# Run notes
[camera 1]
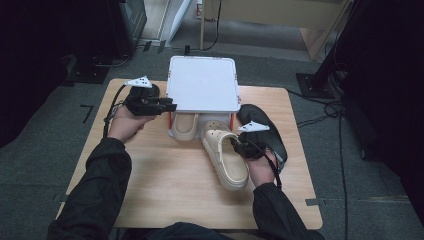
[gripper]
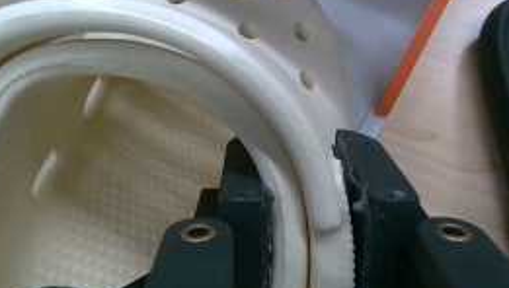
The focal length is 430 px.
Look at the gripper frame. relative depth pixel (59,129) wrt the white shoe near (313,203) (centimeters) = 7.2
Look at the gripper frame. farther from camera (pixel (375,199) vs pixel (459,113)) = pixel (459,113)
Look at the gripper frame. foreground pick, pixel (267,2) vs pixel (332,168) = pixel (332,168)
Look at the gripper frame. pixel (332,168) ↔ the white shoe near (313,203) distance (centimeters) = 0.8
